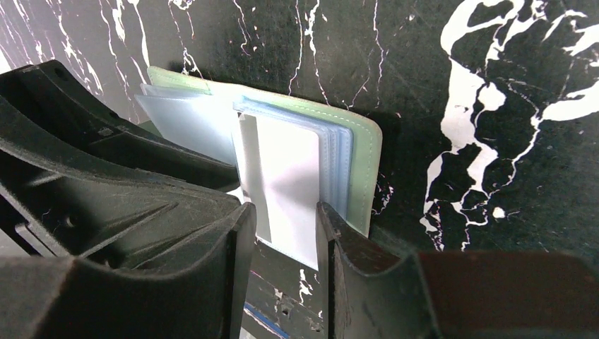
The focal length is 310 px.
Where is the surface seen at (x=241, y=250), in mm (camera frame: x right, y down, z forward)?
(-22, 29, 113)

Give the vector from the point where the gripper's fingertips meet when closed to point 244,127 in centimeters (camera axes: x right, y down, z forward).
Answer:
(-2.1, -4.1, 1.2)

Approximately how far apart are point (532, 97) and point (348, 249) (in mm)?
70

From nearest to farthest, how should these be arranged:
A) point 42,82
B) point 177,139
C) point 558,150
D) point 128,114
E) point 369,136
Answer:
point 558,150, point 369,136, point 42,82, point 177,139, point 128,114

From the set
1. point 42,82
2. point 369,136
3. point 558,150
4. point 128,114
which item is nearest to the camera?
point 558,150

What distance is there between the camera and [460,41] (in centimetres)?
9.4

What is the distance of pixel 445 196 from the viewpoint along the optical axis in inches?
4.78

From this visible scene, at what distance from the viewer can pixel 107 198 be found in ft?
0.468

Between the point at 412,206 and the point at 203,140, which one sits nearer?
the point at 412,206

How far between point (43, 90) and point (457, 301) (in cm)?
19.8

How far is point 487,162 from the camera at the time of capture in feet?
0.346

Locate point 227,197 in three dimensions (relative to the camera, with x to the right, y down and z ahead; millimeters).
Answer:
(-38, 13, 161)

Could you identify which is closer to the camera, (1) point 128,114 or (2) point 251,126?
(2) point 251,126

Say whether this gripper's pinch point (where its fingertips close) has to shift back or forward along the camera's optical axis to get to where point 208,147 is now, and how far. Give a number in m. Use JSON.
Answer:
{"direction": "forward", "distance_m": 0.045}

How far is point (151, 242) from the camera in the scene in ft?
0.529

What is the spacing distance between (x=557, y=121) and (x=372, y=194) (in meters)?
0.069

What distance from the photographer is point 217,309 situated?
0.081 meters

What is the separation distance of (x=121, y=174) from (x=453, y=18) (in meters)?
0.142

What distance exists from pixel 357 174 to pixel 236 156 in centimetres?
7.5

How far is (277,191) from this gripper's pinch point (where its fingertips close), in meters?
0.021

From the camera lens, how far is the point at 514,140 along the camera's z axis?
0.319 feet

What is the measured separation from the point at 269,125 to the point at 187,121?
0.238 ft

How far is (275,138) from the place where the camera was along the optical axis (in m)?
0.151

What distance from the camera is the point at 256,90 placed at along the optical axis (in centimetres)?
15.4

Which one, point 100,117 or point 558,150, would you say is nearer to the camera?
point 558,150

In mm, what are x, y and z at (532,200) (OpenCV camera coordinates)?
(78, 9, 102)

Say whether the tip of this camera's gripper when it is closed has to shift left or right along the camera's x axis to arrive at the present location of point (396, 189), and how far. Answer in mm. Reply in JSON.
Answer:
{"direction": "right", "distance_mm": 50}
